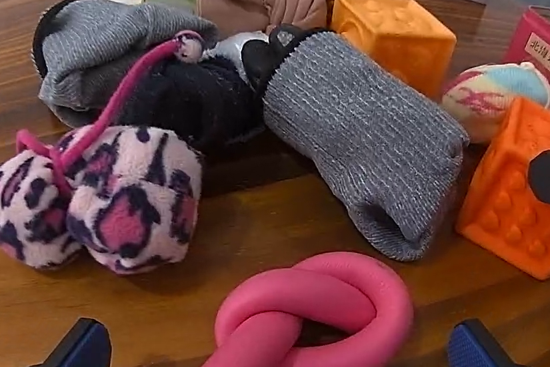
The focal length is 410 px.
After applying np.flipud to the image, which would appear higher, the orange block seen at column 396, row 30 or the grey knit sock seen at column 385, row 147?
the grey knit sock
Moving sideways at a steady speed, the grey knit sock seen at column 385, row 147 would exit the picture slowest by heading which way, left or right?
left
If y increases upward from the bottom of the image, is the y of the grey knit sock seen at column 385, row 147 minus the y of the orange block seen at column 396, row 30 positive or negative?
negative
For someone looking through this camera's viewfinder, is the orange block seen at column 396, row 30 on their right or left?
right
Would the orange block seen at column 396, row 30 be cut away before the middle if you cropped the photo bit by bit from its left side?
no
